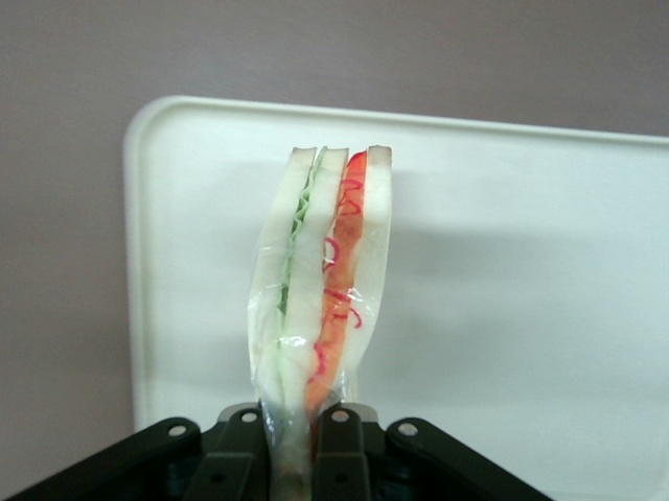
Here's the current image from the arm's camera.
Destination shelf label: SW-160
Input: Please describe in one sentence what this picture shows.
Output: A black gripper holds a sandwich in clear wrapping, with green and orange-red fillings, above a white tray on a greyish-brown surface.
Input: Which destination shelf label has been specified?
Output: SW-160
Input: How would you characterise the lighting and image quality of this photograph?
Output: Dim, soft lighting; slightly grainy
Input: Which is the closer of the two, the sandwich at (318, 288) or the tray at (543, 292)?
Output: sandwich
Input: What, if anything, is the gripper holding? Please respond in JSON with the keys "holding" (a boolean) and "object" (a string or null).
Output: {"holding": true, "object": "sandwich in clear wrapping"}
